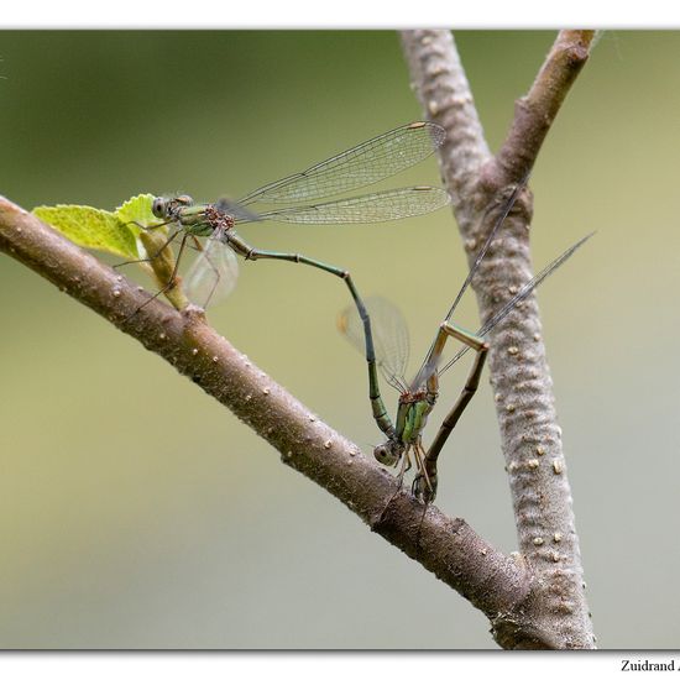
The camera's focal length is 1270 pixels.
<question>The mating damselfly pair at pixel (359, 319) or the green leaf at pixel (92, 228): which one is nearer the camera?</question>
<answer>the green leaf</answer>
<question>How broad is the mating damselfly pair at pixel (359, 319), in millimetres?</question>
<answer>44 mm</answer>
